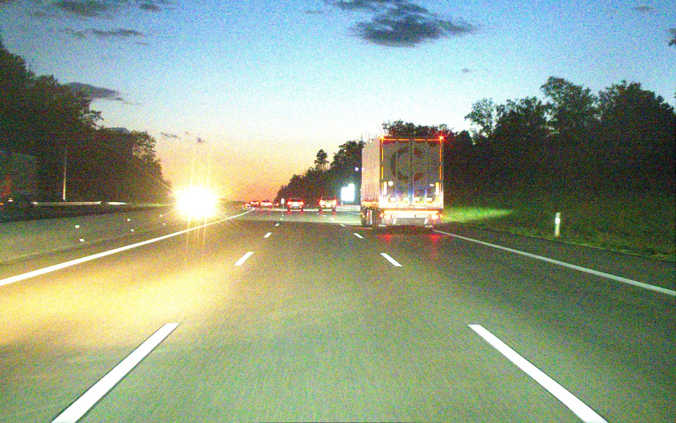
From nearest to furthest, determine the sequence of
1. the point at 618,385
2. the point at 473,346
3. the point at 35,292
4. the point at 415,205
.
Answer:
the point at 618,385
the point at 473,346
the point at 35,292
the point at 415,205

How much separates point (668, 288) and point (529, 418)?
1312 cm

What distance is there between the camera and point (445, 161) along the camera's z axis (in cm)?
4803

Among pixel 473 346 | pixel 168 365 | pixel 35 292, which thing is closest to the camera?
pixel 168 365

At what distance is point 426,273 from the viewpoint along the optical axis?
2433 cm

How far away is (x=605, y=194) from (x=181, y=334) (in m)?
50.8

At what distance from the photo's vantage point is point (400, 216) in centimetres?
4812

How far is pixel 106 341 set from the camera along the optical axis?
1259 cm

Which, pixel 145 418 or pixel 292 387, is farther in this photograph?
pixel 292 387

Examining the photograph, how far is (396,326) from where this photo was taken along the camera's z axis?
14259 millimetres

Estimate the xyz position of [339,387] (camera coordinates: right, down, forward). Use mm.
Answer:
(31, 1422, 9584)

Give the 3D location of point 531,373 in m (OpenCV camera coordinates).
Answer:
(1.72, 1.44, 10.57)

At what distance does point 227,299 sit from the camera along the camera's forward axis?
1761 centimetres

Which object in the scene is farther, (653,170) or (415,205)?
(653,170)

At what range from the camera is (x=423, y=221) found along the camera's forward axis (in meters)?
48.0

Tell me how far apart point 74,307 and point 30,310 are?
727mm

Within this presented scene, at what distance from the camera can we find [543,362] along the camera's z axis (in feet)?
36.9

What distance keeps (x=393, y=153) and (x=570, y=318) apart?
32.2 meters

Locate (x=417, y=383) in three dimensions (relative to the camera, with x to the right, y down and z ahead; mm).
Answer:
(678, 1448, 9994)

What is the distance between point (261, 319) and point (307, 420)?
22.2ft

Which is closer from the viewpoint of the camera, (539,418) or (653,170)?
(539,418)

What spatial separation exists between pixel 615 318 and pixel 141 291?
752cm

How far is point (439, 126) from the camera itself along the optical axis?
157ft
